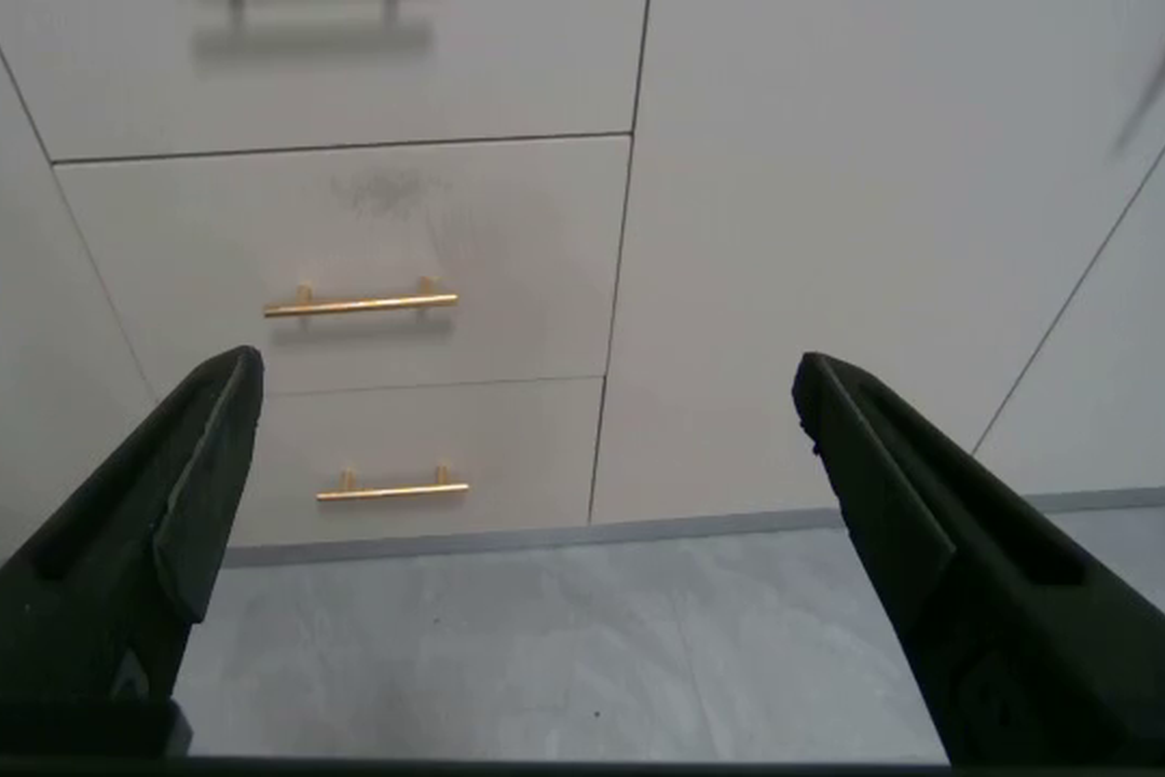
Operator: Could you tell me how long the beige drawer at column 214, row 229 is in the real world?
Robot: It comes to about 0.418 m.
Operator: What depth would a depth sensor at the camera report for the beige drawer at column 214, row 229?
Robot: Close to 0.544 m.
